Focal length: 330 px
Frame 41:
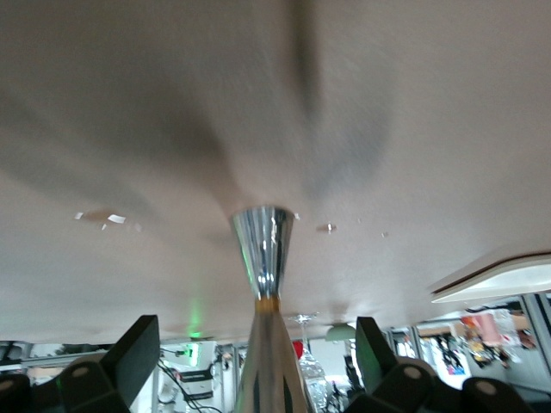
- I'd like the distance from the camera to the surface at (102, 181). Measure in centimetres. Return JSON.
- {"result_cm": 15.2}
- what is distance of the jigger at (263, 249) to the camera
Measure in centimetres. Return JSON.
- {"result_cm": 19.2}
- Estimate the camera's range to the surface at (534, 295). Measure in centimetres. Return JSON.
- {"result_cm": 74.1}
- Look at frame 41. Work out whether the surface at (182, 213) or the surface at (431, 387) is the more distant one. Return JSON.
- {"result": "surface at (182, 213)"}
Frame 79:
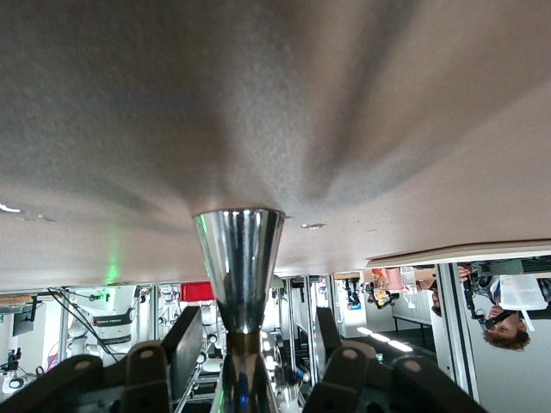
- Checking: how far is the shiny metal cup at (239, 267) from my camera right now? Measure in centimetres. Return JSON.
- {"result_cm": 13.5}
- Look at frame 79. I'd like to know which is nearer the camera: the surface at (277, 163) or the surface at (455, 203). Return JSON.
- {"result": "surface at (277, 163)"}
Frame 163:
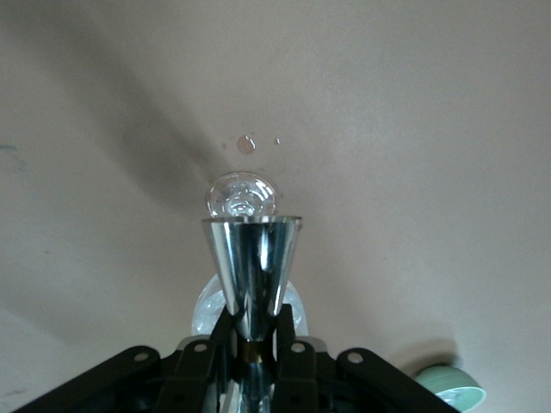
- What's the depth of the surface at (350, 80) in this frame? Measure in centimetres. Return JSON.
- {"result_cm": 27.3}
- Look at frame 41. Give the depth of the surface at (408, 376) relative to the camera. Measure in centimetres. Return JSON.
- {"result_cm": 10.2}
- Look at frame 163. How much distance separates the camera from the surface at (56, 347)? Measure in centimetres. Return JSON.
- {"result_cm": 44.0}
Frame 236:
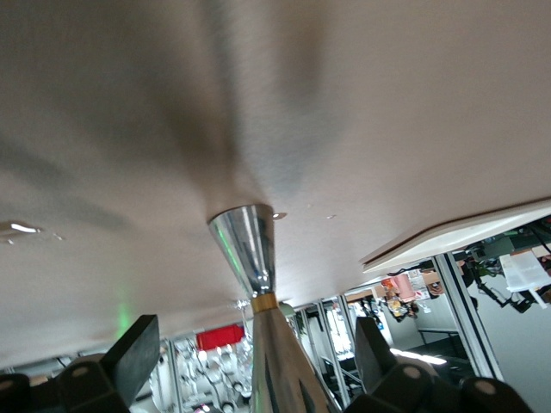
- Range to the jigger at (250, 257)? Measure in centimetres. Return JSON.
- {"result_cm": 19.3}
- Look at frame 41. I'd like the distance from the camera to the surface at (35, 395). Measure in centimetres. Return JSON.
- {"result_cm": 10.1}
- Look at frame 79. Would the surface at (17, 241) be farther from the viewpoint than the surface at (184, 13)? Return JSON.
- {"result": true}
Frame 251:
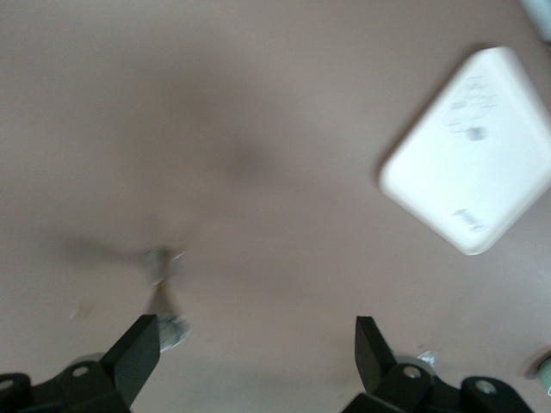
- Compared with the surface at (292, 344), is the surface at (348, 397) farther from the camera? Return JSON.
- {"result": true}
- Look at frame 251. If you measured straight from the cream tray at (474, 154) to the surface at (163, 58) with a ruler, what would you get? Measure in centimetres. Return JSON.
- {"result_cm": 44.0}
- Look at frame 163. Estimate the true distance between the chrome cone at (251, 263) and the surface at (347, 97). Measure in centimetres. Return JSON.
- {"result_cm": 20.6}
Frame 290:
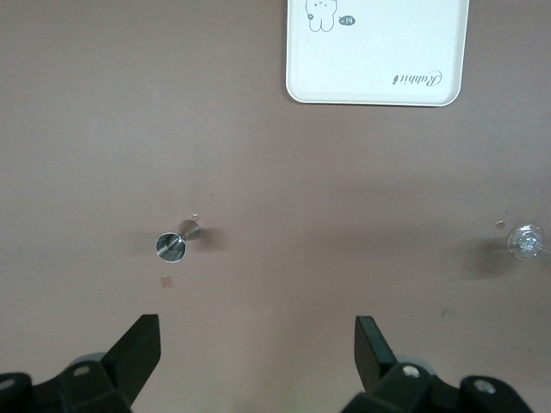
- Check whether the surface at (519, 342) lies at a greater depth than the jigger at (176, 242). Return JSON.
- {"result": true}
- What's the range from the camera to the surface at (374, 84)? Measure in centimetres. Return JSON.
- {"result_cm": 58.5}
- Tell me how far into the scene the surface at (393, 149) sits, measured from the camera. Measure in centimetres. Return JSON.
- {"result_cm": 60.9}
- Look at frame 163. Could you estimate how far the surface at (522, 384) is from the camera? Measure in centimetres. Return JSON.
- {"result_cm": 71.9}
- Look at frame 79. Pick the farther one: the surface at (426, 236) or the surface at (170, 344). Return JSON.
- {"result": "surface at (426, 236)"}
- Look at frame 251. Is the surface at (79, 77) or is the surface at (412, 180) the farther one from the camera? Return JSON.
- {"result": "surface at (412, 180)"}
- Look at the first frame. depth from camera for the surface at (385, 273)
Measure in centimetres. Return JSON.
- {"result_cm": 40.1}
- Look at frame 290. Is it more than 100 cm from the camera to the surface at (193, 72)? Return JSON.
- {"result": false}
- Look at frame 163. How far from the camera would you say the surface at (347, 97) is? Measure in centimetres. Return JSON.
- {"result_cm": 28.2}
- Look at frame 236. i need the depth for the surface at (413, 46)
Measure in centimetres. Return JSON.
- {"result_cm": 9.9}
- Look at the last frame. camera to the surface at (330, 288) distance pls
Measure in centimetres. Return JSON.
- {"result_cm": 65.2}
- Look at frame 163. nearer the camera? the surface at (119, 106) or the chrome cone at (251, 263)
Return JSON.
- {"result": "chrome cone at (251, 263)"}
